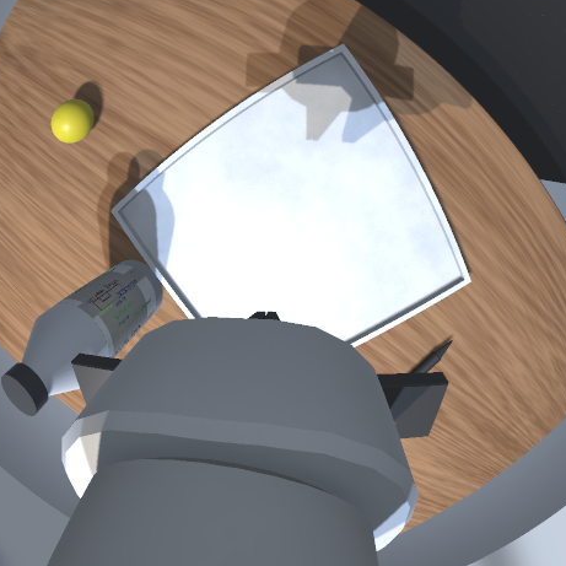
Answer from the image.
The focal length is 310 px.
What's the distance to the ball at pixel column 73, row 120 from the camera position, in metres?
0.192 m
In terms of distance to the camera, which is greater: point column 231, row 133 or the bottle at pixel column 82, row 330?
point column 231, row 133
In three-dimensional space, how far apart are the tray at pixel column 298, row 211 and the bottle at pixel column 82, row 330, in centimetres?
17.8 cm
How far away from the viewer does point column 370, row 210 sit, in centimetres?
23.7 cm
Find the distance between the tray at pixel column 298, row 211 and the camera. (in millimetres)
241 mm
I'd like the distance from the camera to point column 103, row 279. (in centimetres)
22.1 cm
